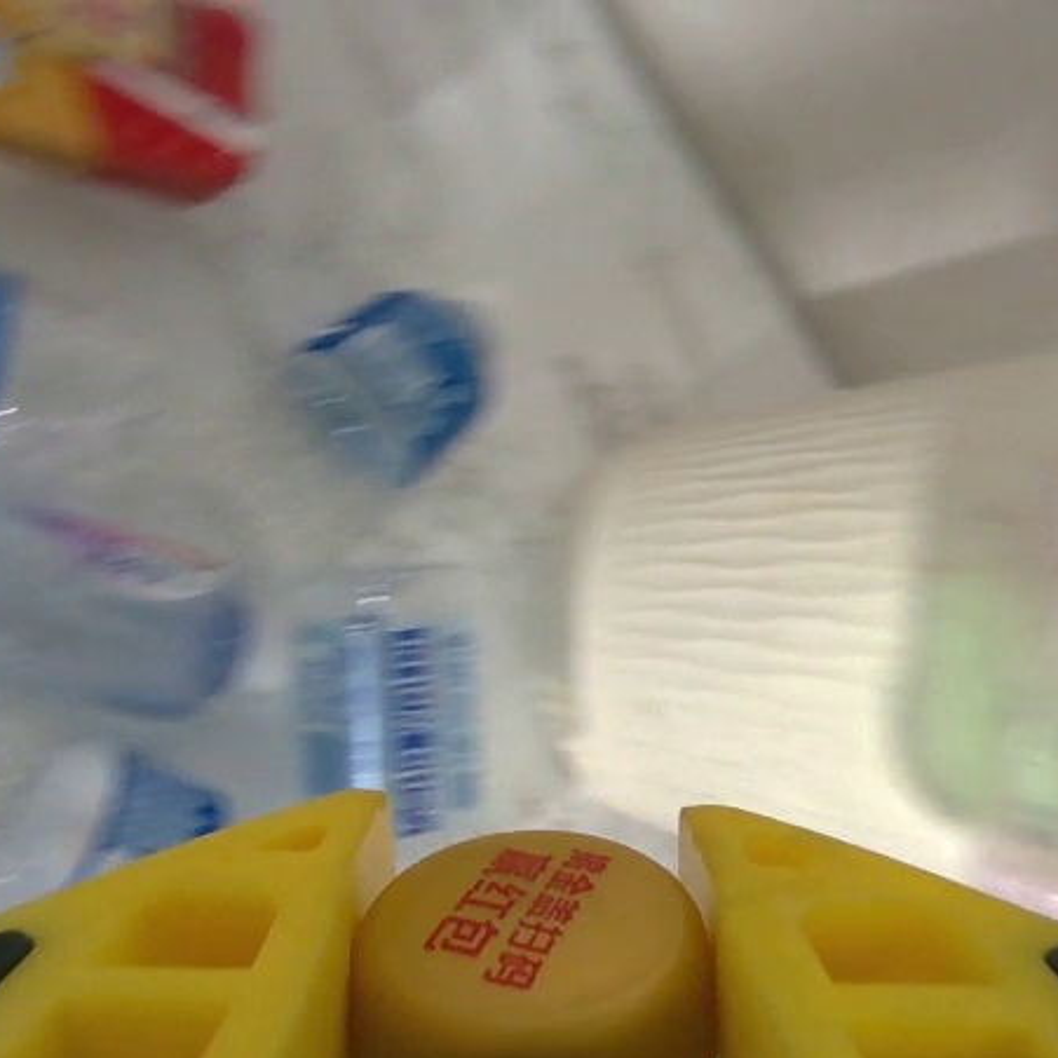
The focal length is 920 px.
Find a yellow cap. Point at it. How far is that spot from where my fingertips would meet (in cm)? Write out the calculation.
Where the fingertips would meet: pixel (538, 845), depth ≈ 9.5 cm
Yellow cap: pixel (529, 972), depth ≈ 7.4 cm
Forward = object depth − fingertip depth = 7.4 − 9.5 = -2.1 cm
Right of the fingertips ≈ -0.1 cm
Down from the fingertips ≈ 0.4 cm
Straight-line distance = √(forward² + right² + down²) = √((-2.1)² + (-0.1)² + 0.4²) = 2.1 cm
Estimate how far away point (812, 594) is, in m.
0.33
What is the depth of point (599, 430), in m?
0.48
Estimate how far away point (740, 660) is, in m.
0.35
